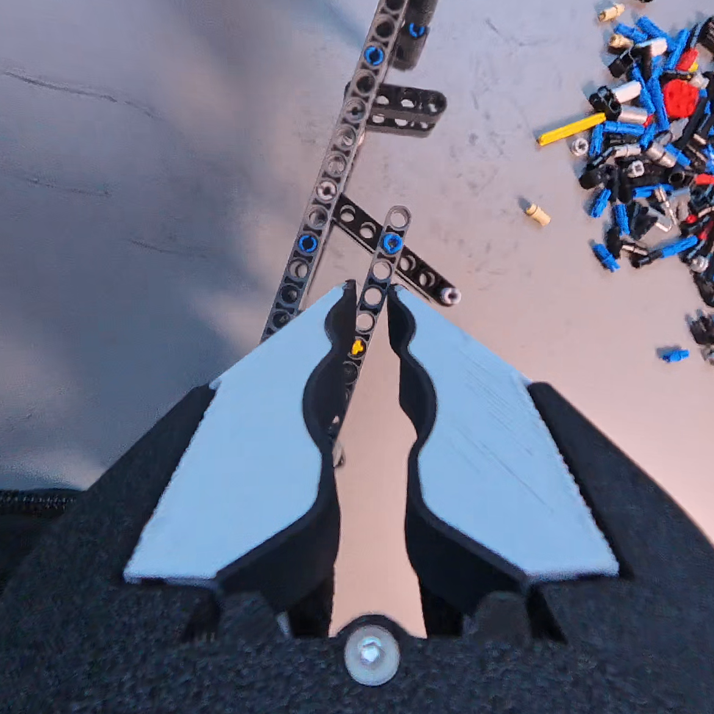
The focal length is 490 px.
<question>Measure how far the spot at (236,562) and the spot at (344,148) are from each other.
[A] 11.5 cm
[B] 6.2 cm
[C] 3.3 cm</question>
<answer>[A] 11.5 cm</answer>
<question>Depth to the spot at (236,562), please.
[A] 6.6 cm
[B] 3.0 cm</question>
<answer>[A] 6.6 cm</answer>
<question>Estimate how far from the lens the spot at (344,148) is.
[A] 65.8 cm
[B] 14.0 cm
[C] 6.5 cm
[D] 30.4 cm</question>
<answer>[B] 14.0 cm</answer>
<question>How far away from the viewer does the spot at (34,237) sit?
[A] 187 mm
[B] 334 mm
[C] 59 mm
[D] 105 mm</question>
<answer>[A] 187 mm</answer>
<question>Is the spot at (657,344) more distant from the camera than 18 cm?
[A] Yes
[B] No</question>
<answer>[A] Yes</answer>
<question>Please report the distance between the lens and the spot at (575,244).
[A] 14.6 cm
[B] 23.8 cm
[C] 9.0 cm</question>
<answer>[B] 23.8 cm</answer>
